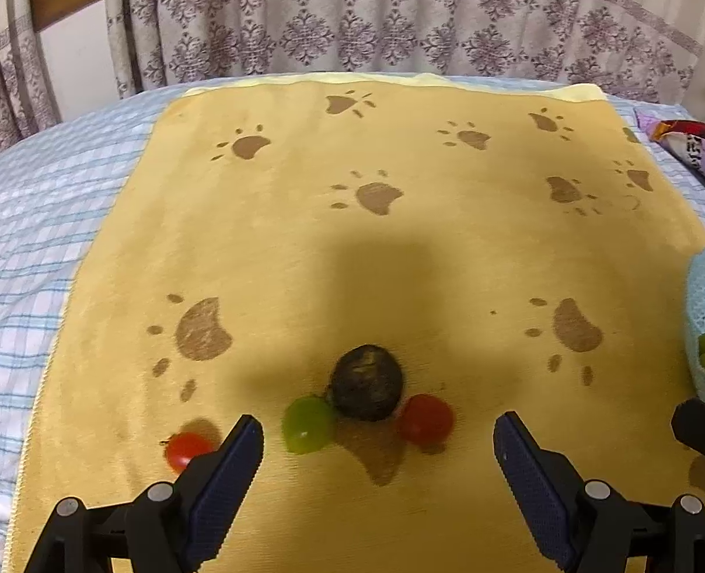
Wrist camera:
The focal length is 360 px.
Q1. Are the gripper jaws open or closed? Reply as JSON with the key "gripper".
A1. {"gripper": "open"}

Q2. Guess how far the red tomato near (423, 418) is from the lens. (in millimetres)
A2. About 168 mm

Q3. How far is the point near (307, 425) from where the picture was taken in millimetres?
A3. About 165 mm

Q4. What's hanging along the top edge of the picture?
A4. It's a patterned curtain.

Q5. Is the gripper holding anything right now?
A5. No, there's nothing held between the jaws.

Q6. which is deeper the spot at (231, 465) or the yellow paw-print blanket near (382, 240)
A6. The yellow paw-print blanket near (382, 240)

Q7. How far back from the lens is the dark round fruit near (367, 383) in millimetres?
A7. About 178 mm

